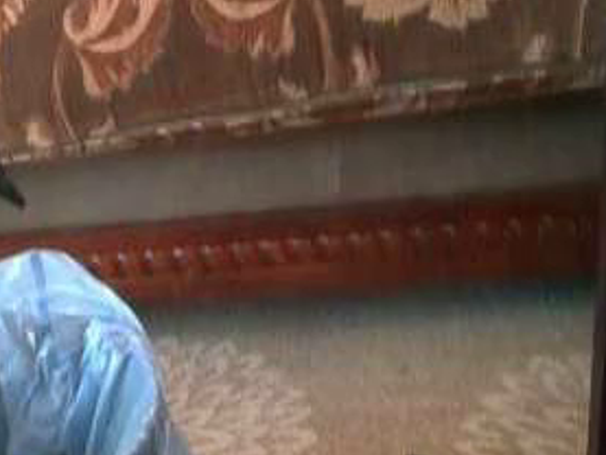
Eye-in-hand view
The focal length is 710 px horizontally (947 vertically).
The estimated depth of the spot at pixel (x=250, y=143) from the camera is 921 millimetres.
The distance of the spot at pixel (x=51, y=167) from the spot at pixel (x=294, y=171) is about 327 millimetres.
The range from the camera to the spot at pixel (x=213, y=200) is 948 millimetres.
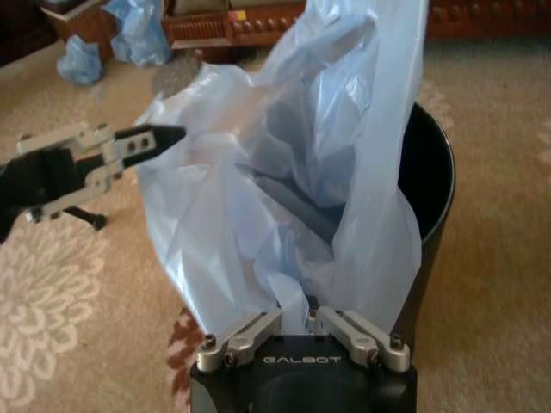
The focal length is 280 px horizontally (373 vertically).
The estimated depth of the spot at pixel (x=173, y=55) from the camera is 1156 millimetres.
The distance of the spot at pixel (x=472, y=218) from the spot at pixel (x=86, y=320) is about 760 millimetres.
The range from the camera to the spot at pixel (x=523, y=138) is 584 millimetres.
